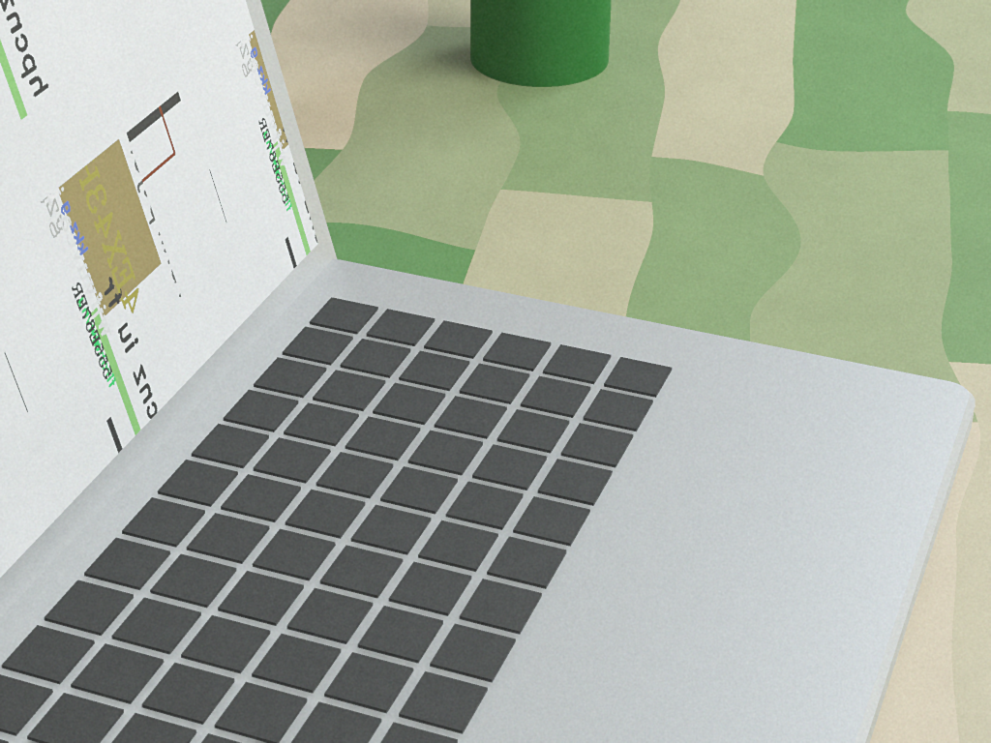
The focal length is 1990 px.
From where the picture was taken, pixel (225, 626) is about 0.49 metres away.
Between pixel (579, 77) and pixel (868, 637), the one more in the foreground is pixel (868, 637).
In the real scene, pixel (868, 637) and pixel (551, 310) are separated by 0.17 metres, point to point.
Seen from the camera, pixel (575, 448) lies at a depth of 0.55 metres.
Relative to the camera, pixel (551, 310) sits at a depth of 0.62 metres.
